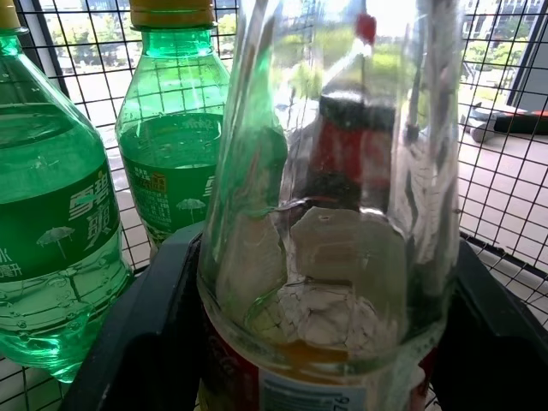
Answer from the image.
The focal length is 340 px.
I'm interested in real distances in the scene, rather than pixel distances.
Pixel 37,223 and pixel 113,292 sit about two inches from each other.
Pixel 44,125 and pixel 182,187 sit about two inches from each other.
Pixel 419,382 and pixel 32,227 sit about five inches from each other.
